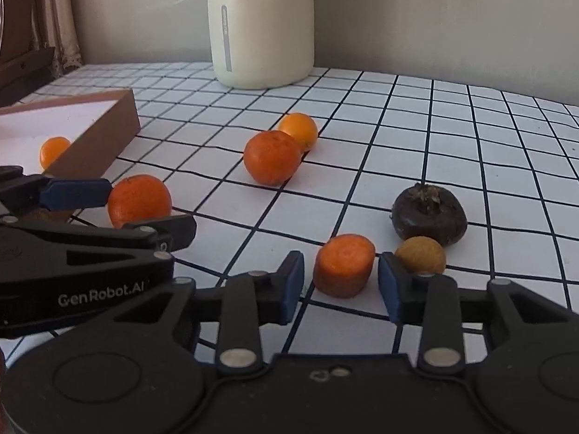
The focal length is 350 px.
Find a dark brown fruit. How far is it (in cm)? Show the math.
Pixel: (428, 210)
Opposite edges: (392, 207), (466, 220)
Size in pixels = sqrt((466 - 392)^2 + (220 - 207)^2) = 75 px
True size ≈ 4.3 cm
Depth = focal length * true size / size in pixels = 350 * 4.3 / 75 = 20.1 cm
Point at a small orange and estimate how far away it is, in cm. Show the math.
Pixel: (270, 152)
Opposite edges: (250, 174), (294, 139)
Size in pixels = sqrt((294 - 250)^2 + (174 - 139)^2) = 56 px
True size ≈ 3.8 cm
Depth = focal length * true size / size in pixels = 350 * 3.8 / 56 = 23.8 cm
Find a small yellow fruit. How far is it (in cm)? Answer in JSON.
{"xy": [420, 255], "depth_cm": 15.9}
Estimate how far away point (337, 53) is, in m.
0.490
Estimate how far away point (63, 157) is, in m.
0.194
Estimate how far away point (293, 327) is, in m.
0.151
